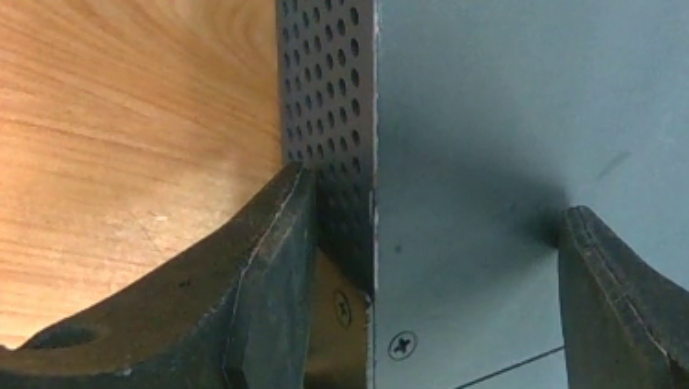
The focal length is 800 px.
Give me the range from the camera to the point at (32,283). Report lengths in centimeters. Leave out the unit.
15.5

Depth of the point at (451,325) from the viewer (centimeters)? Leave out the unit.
14.3

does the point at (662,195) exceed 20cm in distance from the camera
no

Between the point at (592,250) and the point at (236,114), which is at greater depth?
point at (236,114)

